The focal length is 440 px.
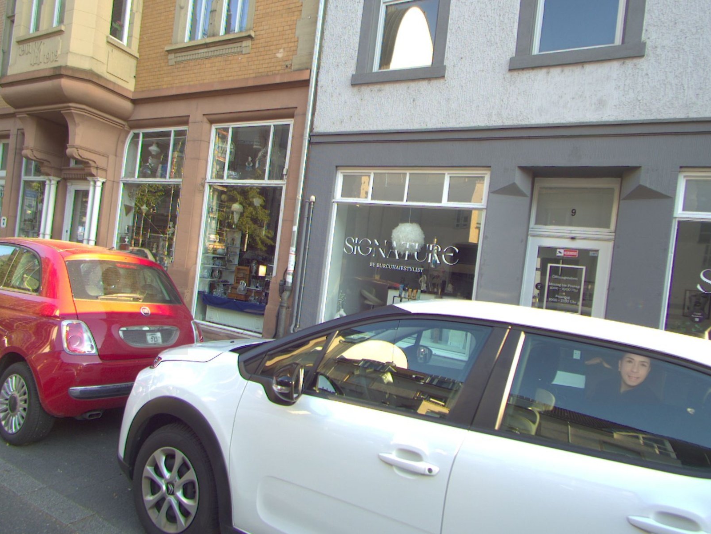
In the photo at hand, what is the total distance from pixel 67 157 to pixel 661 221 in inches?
449

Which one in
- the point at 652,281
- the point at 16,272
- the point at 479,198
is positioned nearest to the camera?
the point at 16,272

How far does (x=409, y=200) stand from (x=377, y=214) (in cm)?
247

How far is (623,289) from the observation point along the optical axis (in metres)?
5.28

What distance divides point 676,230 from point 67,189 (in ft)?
37.8

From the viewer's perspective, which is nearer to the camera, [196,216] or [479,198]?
[479,198]

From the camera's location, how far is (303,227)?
7.08 meters

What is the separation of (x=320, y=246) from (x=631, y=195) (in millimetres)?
4189

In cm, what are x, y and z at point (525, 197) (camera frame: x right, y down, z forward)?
(221, -86, 579)

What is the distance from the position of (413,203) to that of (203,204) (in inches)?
166

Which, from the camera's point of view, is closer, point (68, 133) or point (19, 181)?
point (68, 133)

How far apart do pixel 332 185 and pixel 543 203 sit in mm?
3073

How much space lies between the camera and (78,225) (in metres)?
10.3

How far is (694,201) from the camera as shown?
16.6ft

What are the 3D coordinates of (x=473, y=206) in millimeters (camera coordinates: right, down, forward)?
(1581, -786, 6006)

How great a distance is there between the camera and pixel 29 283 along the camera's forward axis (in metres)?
3.51

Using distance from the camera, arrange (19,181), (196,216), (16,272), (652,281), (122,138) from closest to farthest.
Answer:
(16,272), (652,281), (196,216), (122,138), (19,181)

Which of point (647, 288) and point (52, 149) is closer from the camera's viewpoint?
point (647, 288)

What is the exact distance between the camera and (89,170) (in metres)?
9.02

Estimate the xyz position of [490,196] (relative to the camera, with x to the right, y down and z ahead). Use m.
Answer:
(1.78, -0.88, 5.87)

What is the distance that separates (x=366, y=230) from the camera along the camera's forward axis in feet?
28.1

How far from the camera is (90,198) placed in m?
9.18

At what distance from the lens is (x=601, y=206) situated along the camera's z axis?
230 inches
